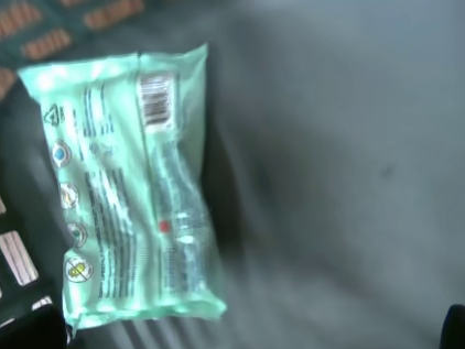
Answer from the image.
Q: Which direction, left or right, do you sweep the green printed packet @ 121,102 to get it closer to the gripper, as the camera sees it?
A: Right.
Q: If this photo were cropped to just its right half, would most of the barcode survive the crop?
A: No.
